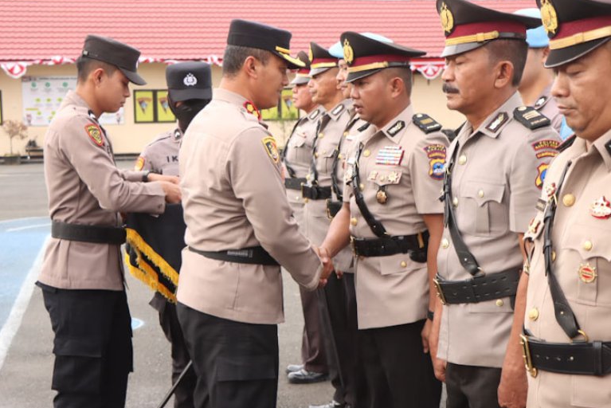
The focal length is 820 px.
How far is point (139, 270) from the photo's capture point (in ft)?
14.4

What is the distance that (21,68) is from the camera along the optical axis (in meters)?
24.8

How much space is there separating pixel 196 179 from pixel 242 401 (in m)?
0.92

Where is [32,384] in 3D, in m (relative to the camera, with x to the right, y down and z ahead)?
(-1.84, 1.22, 5.52)

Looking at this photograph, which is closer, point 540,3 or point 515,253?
point 540,3

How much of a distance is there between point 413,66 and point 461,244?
73.4 feet

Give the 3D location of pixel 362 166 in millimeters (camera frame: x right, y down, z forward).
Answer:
(272, -175, 3884)

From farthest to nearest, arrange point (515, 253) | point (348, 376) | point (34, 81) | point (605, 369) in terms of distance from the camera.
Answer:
point (34, 81), point (348, 376), point (515, 253), point (605, 369)

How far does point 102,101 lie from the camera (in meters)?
4.24

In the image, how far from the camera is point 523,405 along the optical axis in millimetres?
2707

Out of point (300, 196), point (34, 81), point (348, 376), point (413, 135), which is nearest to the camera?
point (413, 135)

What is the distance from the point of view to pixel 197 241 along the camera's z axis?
3.39 metres

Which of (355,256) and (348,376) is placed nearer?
(355,256)

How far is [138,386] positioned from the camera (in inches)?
217

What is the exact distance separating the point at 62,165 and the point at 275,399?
158cm

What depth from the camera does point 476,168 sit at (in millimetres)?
3033

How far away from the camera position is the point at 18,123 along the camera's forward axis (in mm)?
25984

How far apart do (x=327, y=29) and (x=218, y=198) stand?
26.0m

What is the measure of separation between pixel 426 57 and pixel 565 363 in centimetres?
2253

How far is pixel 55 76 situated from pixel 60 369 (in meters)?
23.8

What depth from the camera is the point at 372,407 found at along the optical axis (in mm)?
3961

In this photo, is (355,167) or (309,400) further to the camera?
(309,400)

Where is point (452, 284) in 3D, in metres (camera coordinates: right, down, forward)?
(0.55, 0.30, 3.06)
